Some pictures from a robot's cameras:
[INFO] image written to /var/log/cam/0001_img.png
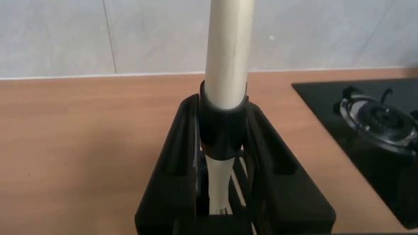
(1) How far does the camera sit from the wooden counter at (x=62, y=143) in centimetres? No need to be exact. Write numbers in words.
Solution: Forty-three centimetres
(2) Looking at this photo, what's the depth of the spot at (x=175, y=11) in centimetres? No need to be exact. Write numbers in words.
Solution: Fifty-six centimetres
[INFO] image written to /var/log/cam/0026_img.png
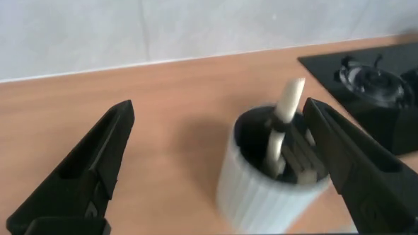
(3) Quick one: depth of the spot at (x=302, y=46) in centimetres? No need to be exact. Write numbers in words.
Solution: Ninety centimetres
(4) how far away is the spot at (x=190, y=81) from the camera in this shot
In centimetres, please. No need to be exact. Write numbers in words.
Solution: Sixty-nine centimetres
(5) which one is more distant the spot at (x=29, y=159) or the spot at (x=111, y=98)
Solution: The spot at (x=111, y=98)
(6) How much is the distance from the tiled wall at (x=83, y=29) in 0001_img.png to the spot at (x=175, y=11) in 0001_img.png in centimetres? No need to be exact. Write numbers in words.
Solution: Twenty-three centimetres
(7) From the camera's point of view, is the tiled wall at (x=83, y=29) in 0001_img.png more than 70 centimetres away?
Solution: Nope
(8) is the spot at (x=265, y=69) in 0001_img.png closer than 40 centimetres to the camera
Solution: Nope
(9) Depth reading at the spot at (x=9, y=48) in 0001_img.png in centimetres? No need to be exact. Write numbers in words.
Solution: Fifty-two centimetres
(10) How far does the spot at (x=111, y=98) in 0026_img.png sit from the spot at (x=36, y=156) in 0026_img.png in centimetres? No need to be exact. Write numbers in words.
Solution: Twenty-two centimetres
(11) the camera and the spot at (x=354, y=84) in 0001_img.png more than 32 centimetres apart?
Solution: Yep
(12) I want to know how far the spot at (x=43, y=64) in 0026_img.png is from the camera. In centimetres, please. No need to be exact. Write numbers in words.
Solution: Sixty-four centimetres
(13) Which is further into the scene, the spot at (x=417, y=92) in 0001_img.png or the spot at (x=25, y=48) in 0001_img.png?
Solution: The spot at (x=417, y=92) in 0001_img.png
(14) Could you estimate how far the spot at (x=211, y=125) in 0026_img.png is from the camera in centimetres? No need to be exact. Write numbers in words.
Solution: Fifty-eight centimetres
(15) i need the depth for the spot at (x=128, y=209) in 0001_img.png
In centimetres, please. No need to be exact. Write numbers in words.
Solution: Thirty-six centimetres
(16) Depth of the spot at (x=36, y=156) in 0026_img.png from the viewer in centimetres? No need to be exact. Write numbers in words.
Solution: Forty-seven centimetres
